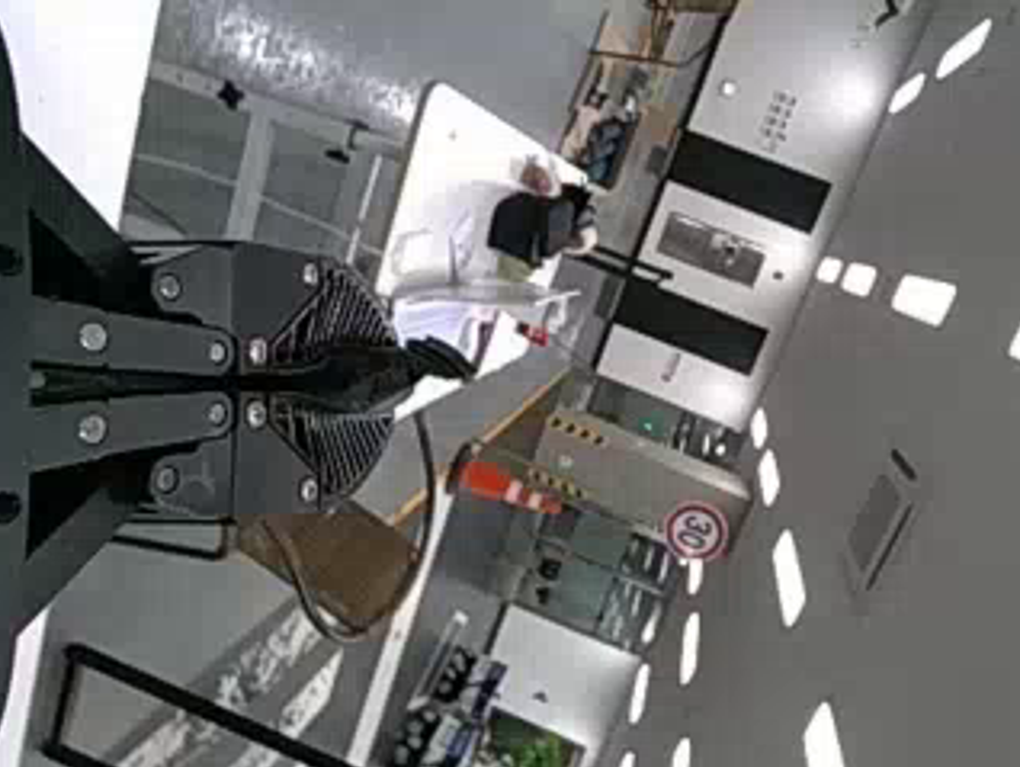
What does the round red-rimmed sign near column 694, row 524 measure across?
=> 45.8 cm
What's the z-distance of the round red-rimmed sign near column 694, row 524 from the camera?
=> 525.7 cm
